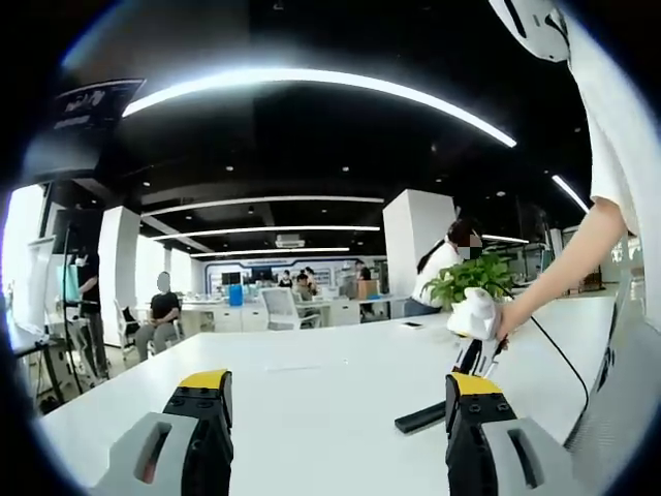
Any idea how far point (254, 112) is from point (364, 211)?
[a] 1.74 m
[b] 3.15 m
b
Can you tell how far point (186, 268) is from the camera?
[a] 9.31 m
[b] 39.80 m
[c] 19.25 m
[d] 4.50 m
d
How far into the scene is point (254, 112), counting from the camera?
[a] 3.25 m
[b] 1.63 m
b
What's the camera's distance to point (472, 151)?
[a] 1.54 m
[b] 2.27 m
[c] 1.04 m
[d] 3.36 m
b
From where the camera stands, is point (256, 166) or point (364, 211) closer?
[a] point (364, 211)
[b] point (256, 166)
b
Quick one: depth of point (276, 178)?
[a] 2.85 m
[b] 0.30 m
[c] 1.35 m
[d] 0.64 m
a
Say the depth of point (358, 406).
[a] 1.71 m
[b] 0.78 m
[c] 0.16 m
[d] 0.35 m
d
